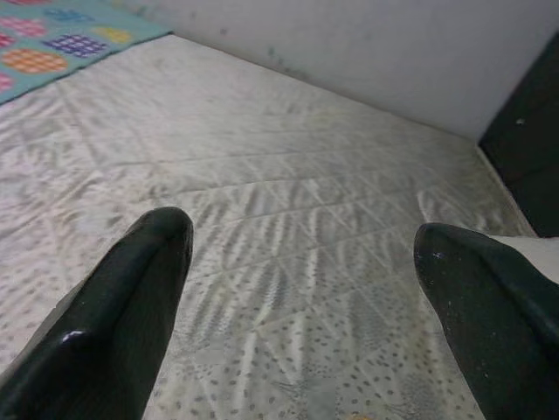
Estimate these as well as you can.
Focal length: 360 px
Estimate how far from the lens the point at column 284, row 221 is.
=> It's about 66 centimeters away.
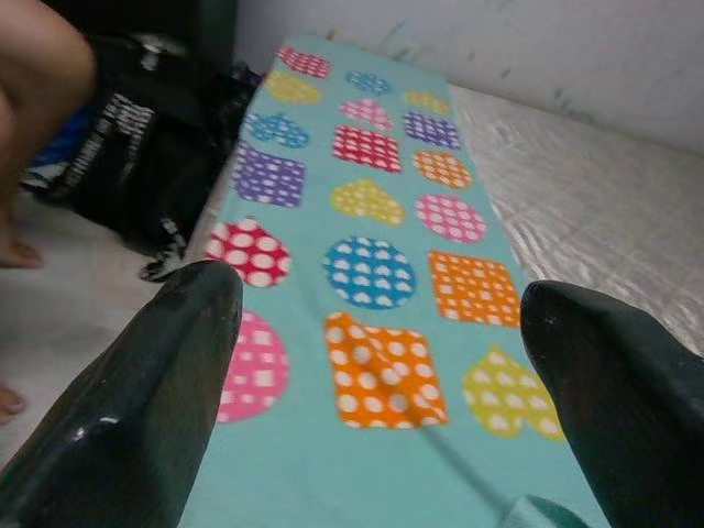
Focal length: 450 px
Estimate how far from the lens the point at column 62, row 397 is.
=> It's about 6 centimeters away.
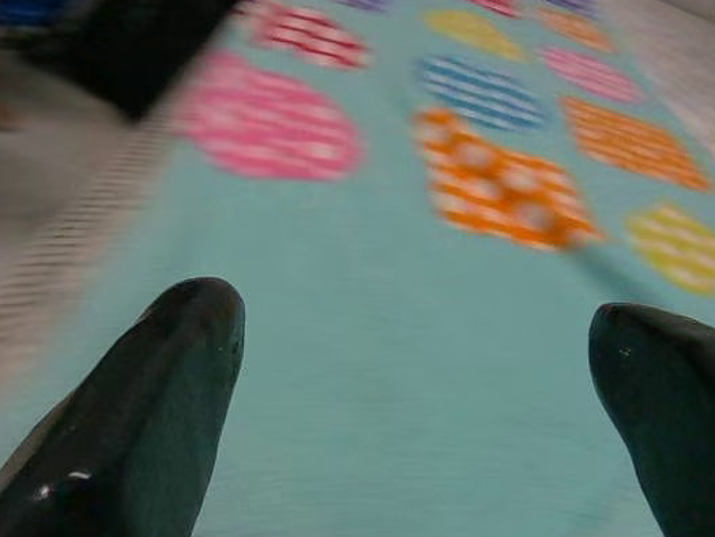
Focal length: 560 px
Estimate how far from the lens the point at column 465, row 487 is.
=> It's about 20 centimeters away.
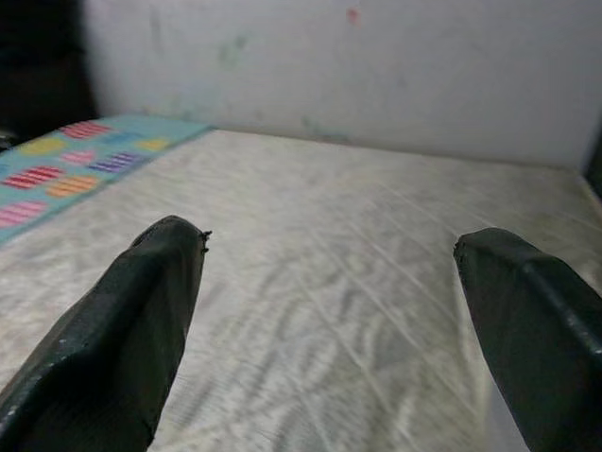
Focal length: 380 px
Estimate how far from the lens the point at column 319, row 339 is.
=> It's about 58 centimeters away.
